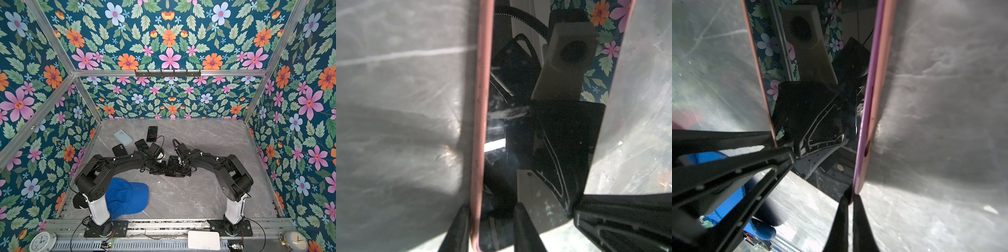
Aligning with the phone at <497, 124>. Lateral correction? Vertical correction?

right by 2 mm, up by 47 mm

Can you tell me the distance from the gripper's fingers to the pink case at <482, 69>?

roughly 69 mm

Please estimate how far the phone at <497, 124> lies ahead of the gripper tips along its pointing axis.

roughly 6 mm

